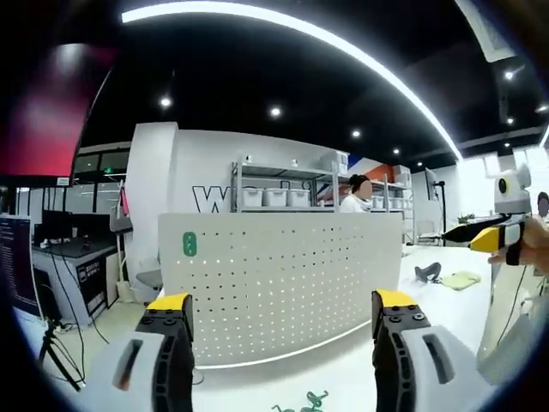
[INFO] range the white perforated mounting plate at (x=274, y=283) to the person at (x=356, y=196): 1.66 m.
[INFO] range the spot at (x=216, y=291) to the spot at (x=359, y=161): 4.37 m.
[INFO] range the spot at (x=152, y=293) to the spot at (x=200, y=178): 1.84 m.
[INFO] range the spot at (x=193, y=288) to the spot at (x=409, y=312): 0.34 m.
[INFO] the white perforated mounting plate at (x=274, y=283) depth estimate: 0.36 m.
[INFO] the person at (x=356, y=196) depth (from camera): 1.77 m.
